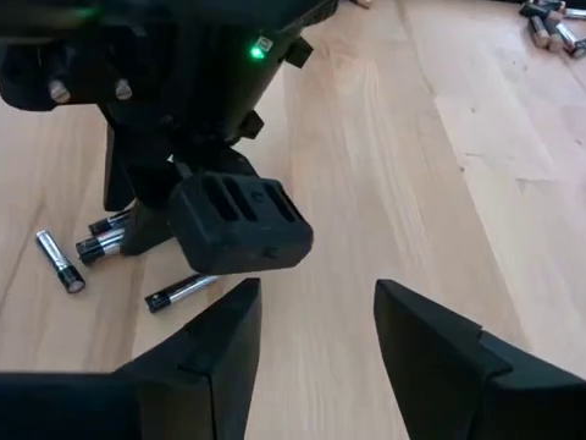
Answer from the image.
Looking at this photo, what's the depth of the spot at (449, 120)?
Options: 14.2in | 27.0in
14.2in

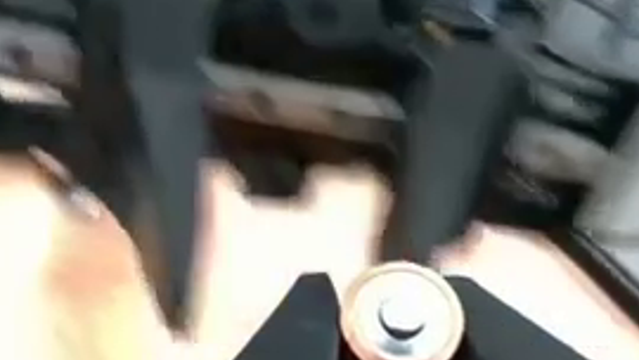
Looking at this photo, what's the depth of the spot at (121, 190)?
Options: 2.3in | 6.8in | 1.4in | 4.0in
6.8in

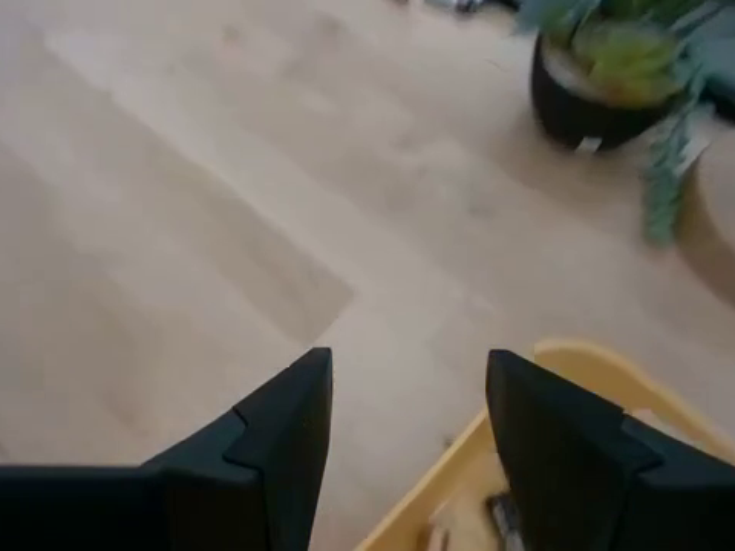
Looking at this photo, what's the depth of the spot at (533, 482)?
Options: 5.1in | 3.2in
3.2in

